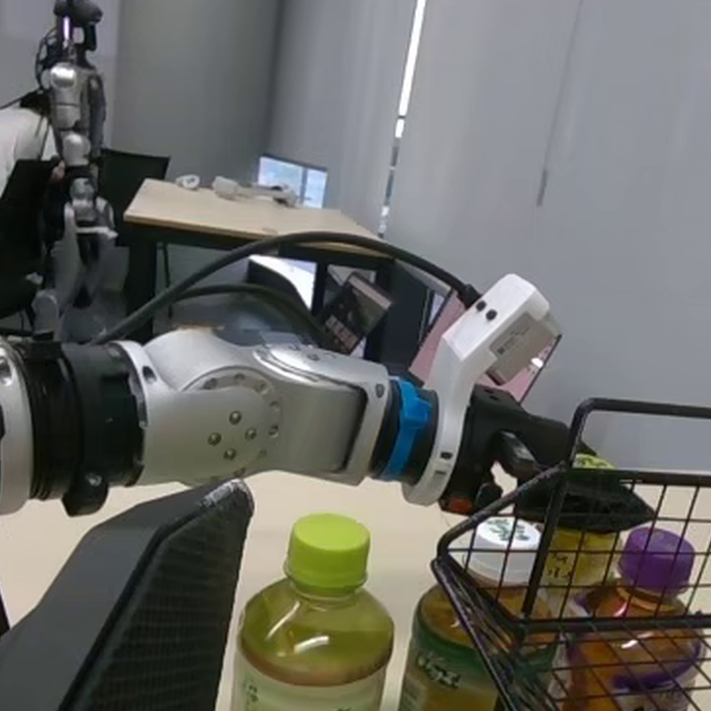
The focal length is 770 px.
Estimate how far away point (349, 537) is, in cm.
28.1
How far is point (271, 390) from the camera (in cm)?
31.3
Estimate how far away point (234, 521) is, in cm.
9.4
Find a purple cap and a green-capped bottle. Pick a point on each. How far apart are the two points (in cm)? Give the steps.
Purple cap: at (657, 561), depth ≈ 31.9 cm
Green-capped bottle: at (314, 633), depth ≈ 28.1 cm
Offset across the image ≈ 13.7 cm
Depth offset = 31.9 - 28.1 = 3.8 cm
Distance = √(offset across the image² + depth offset²) = √(13.7² + 3.8²) = 14.2 cm
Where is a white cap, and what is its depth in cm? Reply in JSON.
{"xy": [504, 545], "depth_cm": 24.2}
